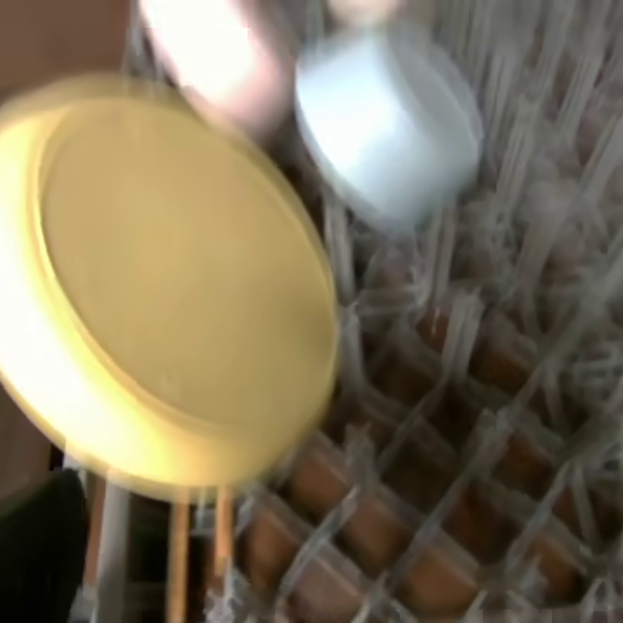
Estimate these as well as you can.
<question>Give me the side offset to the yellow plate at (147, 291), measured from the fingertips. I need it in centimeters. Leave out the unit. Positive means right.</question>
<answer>-7.4</answer>
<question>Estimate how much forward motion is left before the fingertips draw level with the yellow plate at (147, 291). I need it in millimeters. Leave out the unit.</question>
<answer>114</answer>
